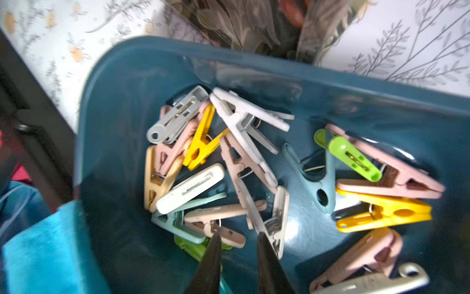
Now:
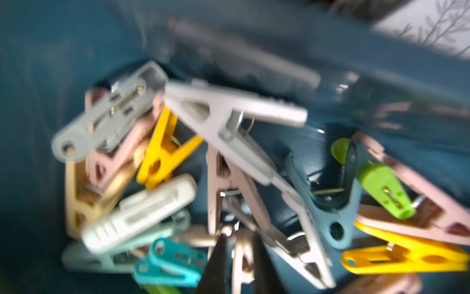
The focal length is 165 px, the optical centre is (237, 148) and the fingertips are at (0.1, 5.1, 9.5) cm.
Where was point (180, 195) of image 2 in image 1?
[214, 175]
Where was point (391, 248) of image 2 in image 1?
[371, 210]
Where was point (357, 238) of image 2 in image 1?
[348, 207]
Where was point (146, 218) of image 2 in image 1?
[192, 191]
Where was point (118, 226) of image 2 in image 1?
[175, 195]
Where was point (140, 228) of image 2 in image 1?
[189, 198]
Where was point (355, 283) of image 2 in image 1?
[352, 248]
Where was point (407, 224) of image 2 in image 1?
[376, 185]
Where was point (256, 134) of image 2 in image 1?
[262, 130]
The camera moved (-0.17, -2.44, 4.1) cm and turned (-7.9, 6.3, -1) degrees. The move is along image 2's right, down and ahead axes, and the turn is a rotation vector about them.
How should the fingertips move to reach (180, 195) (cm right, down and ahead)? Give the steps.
In image 1: (214, 175)
Lens distortion: small
With the camera's turn undone = (214, 175) rotated by (7.9, -6.3, 1) degrees = (195, 152)
Disparity in y = 152 − 195 = -43 px
Pixels from centre = 152 − 148 = 4 px
Depth = (focal length × move down − pixels from centre × move ahead) ÷ disparity = (165 × (-2.44) − 4 × 4.1) ÷ (-43) = (-402.6 − 16.4) ÷ (-43) = -419 ÷ (-43) = 9.7 cm
Right of the camera ≈ -3.4 cm
Down from the camera ≈ 2.6 cm
Offset = (right, down, depth) − fingertips = (-3.4, 2.6, 9.7) − (0.1, 5.1, 9.5) = (-3.5, -2.5, 0.2) cm
Would closing now pinch that exact spot? no
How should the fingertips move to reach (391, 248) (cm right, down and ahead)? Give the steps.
In image 1: (371, 210)
Lens distortion: small
With the camera's turn undone = (371, 210) rotated by (7.9, -6.3, 1) degrees = (338, 183)
Disparity in y = 183 − 248 = -65 px
Pixels from centre = 183 − 148 = 35 px
Depth = (focal length × move down − pixels from centre × move ahead) ÷ disparity = (165 × (-2.44) − 35 × 4.1) ÷ (-65) = (-402.6 − 143.5) ÷ (-65) = -546.1 ÷ (-65) = 8.4 cm
Right of the camera ≈ 7.9 cm
Down from the camera ≈ 4.8 cm
Offset = (right, down, depth) − fingertips = (7.9, 4.8, 8.4) − (0.1, 5.1, 9.5) = (7.8, -0.3, -1.1) cm
Would closing now pinch that exact spot? no
